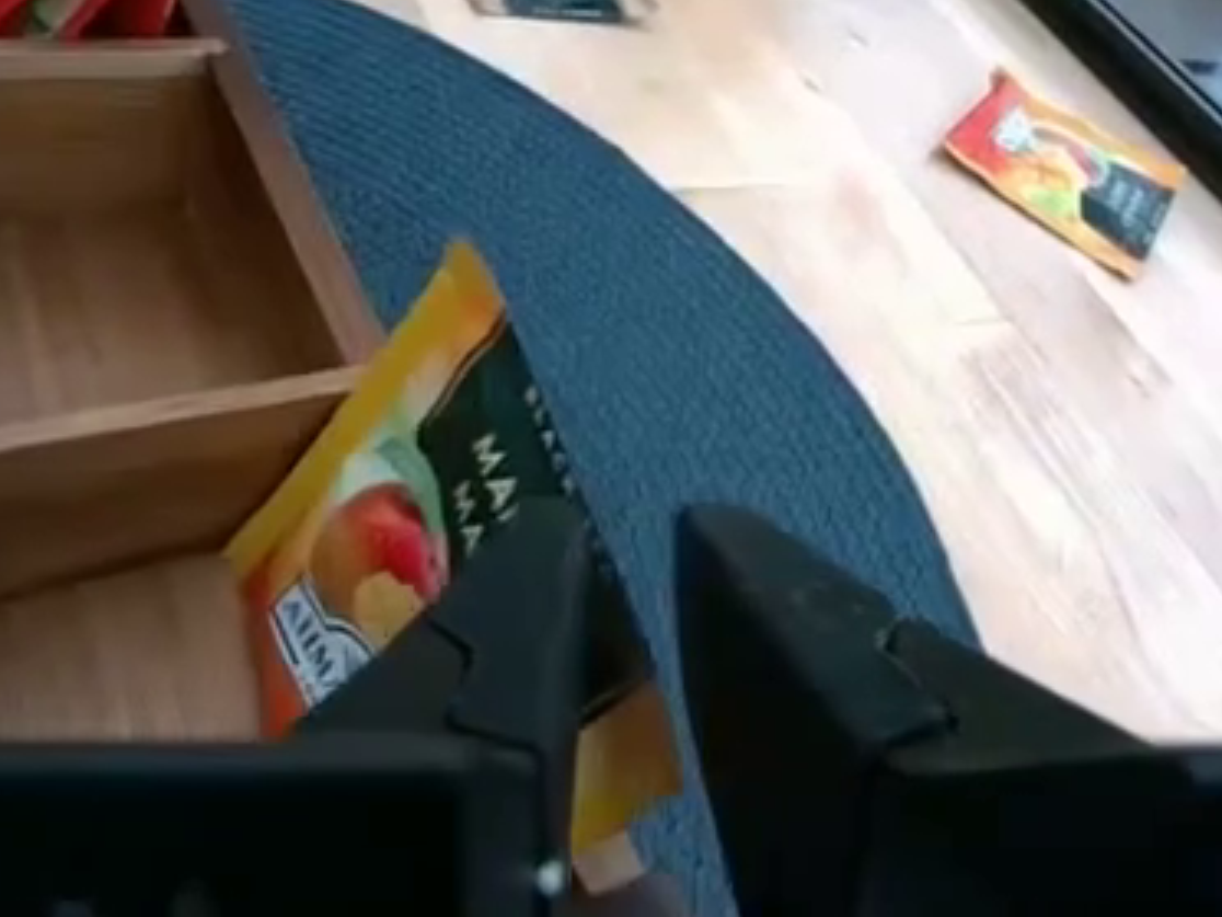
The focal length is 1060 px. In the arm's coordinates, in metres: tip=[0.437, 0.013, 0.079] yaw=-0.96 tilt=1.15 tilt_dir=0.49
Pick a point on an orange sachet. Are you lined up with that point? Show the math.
Orange sachet: at (422, 517)
Where the gripper would land, going straight down: (451, 805)
Error right in the picture ~ -0.018 m
Error up in the picture ~ 0.013 m
Picture right, in the arm's axes = (cos(yaw), sin(yaw)) = (cos(-0.96), sin(-0.96)) = (0.574, -0.819)
Picture up, in the arm's axes = (-sin(yaw), cos(yaw)) = (0.819, 0.574)
Move = error right * picture right + error up * picture up = -0.018 * (0.574, -0.819) + 0.013 * (0.819, 0.574) = (0.000, 0.022) m
Goal = tip + move = (0.437, 0.013) + (0.000, 0.022) = (0.437, 0.035) m
Length of the move = sqrt(0.000**2 + 0.022**2) = 0.022 m
Lined up (within 0.02 m)? 0.022 >= 0.02, so no
